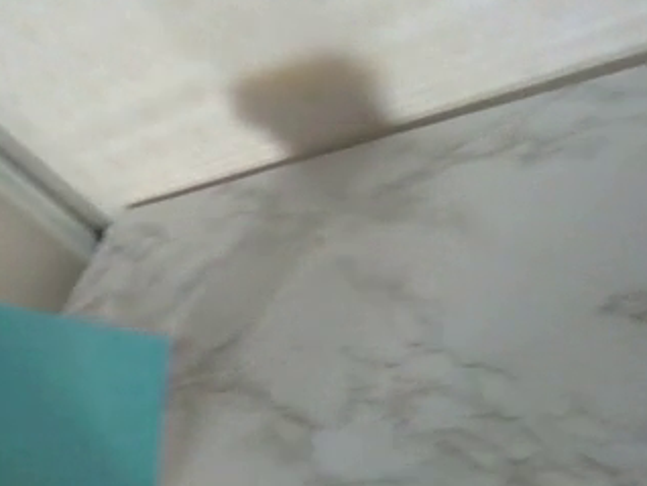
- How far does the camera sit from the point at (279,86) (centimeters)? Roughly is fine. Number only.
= 61
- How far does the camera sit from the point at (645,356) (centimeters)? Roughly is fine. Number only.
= 35
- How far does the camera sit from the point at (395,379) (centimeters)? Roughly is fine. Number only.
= 44
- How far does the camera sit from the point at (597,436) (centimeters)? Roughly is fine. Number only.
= 34
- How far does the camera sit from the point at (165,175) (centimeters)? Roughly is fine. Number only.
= 77
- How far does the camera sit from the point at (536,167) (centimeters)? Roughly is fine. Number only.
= 48
